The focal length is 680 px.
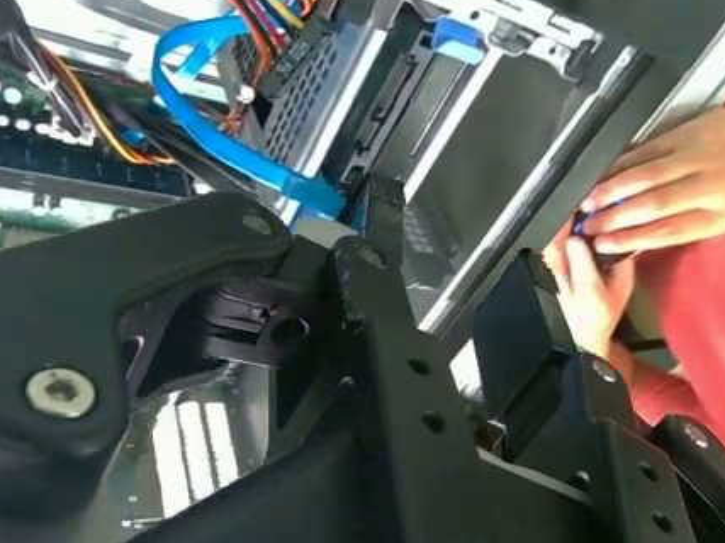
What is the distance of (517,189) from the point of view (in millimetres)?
266

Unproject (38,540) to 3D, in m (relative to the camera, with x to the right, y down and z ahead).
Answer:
(-0.032, 0.027, 0.067)

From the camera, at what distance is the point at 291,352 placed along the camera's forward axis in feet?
0.376

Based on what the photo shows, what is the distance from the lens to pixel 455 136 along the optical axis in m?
0.340

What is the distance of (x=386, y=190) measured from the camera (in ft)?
0.497

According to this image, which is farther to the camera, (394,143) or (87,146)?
(87,146)

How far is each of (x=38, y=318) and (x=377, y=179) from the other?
0.092 meters

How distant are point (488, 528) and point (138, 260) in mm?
56

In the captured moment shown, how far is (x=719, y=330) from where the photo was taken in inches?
28.71

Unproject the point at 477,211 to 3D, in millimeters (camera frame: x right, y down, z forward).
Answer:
(55, -29, 319)

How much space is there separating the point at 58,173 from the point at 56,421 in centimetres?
30.7

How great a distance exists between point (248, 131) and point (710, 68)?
1.226 ft

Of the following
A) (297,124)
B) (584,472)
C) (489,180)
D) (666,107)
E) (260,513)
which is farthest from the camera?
(666,107)

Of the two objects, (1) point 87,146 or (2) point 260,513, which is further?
(1) point 87,146

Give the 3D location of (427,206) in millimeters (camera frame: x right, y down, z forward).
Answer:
(34, -34, 355)

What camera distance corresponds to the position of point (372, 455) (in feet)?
0.260

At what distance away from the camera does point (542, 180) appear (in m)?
0.263

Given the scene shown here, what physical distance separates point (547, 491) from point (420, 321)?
0.221 metres

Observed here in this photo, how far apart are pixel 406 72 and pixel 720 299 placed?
64.5 cm

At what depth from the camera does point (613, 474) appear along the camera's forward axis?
8.9cm

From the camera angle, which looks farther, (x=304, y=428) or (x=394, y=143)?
(x=394, y=143)

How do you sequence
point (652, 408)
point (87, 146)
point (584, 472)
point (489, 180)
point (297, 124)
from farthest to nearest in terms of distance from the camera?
point (652, 408), point (87, 146), point (489, 180), point (297, 124), point (584, 472)

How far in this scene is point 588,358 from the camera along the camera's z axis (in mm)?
121
